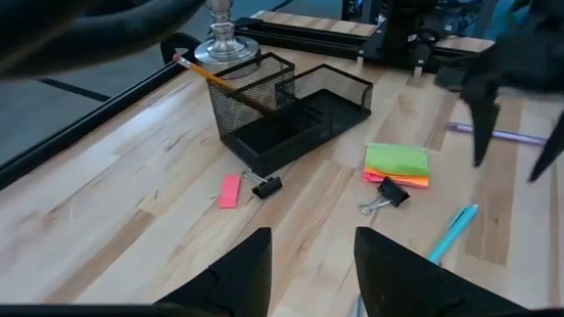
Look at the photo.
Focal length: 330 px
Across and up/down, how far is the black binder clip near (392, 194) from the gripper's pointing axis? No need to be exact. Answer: Move 112 mm to the right and 83 mm down.
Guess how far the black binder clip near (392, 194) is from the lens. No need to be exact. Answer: I'd say 380 mm.
